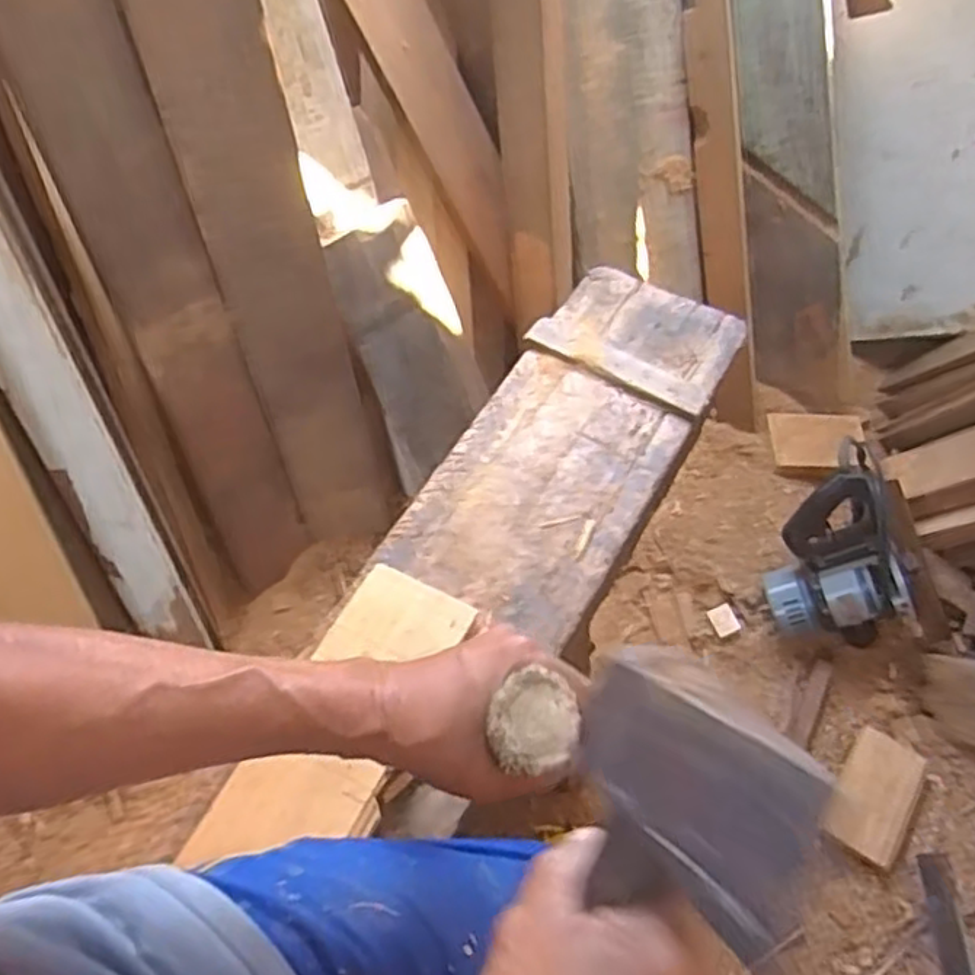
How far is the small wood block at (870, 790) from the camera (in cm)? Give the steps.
Opposite edges: (899, 741), (853, 855)
Actual size ≈ 17.3 cm
Size in pixels = sqrt((899 - 853)^2 + (855 - 741)^2) = 123 px
Focal length ≈ 850 px
Depth = focal length * actual size / size in pixels = 850 * 17.3 / 123 = 119.6 cm
